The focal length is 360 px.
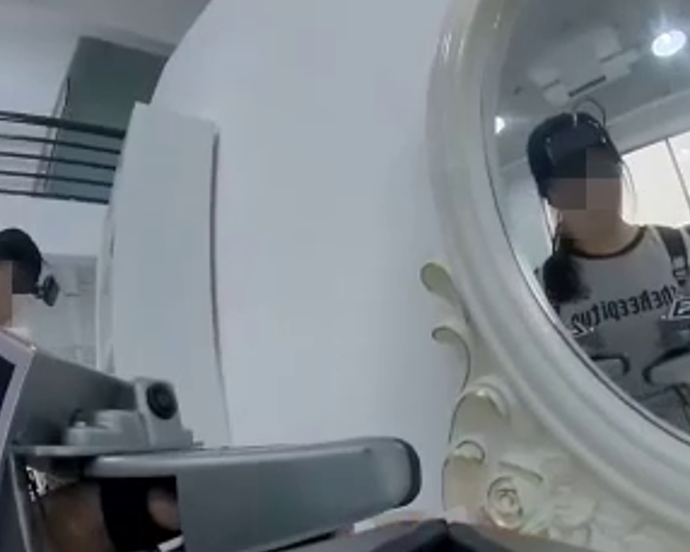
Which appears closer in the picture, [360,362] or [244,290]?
[360,362]

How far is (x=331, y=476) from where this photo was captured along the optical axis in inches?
3.95

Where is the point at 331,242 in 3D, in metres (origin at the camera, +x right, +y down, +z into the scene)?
(-0.020, -0.049, 0.547)

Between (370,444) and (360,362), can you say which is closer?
(370,444)

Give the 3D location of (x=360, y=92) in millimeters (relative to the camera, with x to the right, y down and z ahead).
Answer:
(13, -270, 528)

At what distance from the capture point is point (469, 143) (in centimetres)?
31.8

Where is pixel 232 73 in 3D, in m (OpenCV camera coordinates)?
(-0.370, -0.629, 1.126)

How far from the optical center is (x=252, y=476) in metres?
0.096

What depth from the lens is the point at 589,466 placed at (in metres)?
0.196

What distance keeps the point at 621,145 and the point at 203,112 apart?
4.596 ft

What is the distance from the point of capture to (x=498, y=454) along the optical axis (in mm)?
269

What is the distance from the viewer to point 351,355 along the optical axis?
1.611ft

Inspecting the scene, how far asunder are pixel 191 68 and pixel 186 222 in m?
1.242

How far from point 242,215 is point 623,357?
809 millimetres

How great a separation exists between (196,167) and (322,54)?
0.557 meters

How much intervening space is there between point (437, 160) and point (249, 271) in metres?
0.546

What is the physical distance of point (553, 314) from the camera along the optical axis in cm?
25.9

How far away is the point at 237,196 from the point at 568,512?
0.894 m

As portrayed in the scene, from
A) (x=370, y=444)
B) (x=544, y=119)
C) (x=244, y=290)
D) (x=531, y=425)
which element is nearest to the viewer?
(x=370, y=444)

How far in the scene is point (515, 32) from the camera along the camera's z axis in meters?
0.317

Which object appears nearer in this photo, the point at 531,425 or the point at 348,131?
the point at 531,425

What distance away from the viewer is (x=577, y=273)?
0.838 feet

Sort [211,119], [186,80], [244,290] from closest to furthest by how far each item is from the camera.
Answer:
1. [244,290]
2. [211,119]
3. [186,80]
